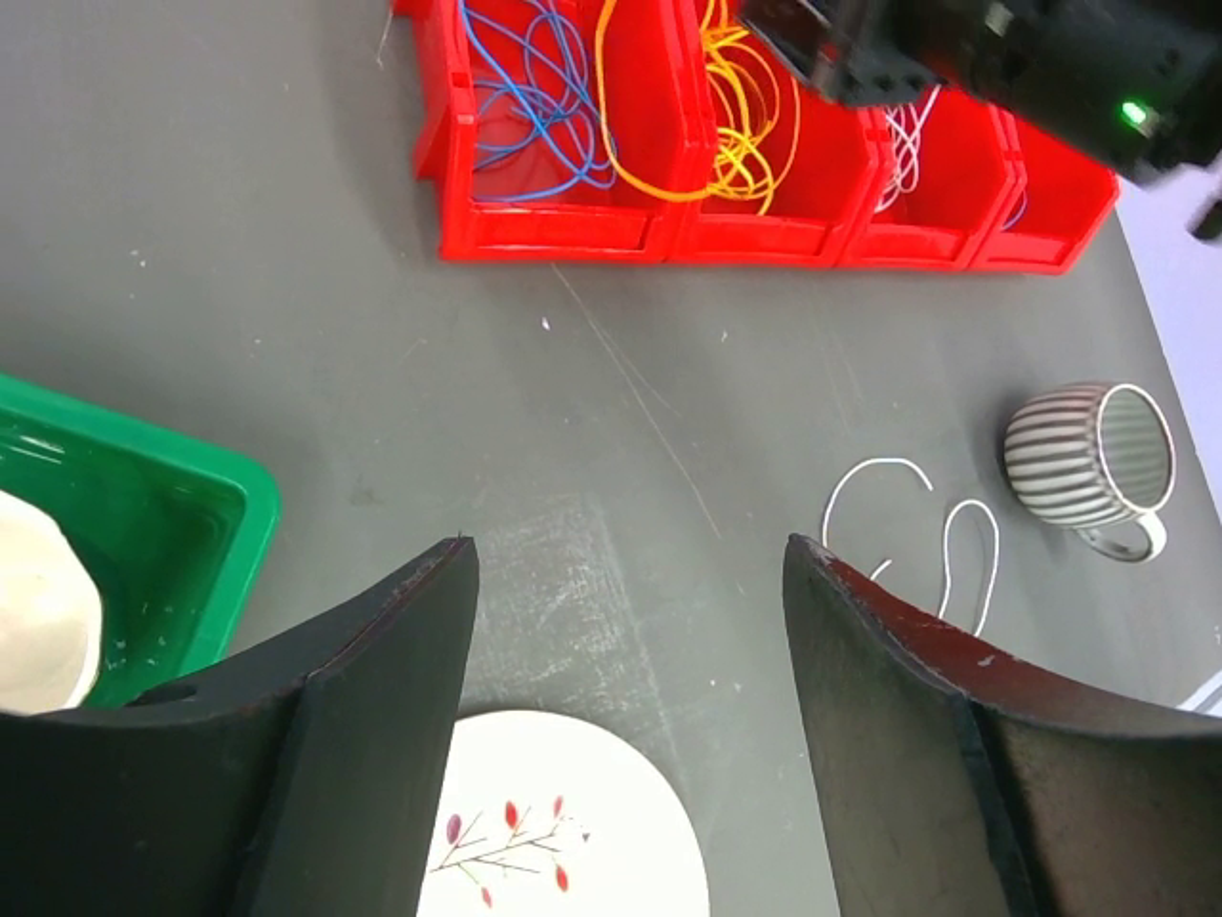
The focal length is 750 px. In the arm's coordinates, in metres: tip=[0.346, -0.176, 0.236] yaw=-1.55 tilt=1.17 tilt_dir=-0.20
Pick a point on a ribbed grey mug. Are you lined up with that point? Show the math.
Ribbed grey mug: at (1089, 447)
Spot straight below the gripper: (413, 604)
Offset right in the picture ≈ 0.403 m
Offset up in the picture ≈ 0.105 m
Picture right, in the arm's axes = (cos(yaw), sin(yaw)) = (cos(-1.55), sin(-1.55)) = (0.021, -1.000)
Picture up, in the arm's axes = (-sin(yaw), cos(yaw)) = (1.000, 0.021)
Move = offset right × picture right + offset up × picture up = 0.403 × (0.021, -1.000) + 0.105 × (1.000, 0.021) = (0.113, -0.401) m
Target = tip + move = (0.346, -0.176) + (0.113, -0.401) = (0.459, -0.577) m
Length of the move = √(0.113² + (-0.401)²) = 0.417 m
Lined up (within 0.02 m)? 0.417 ≥ 0.02, so no
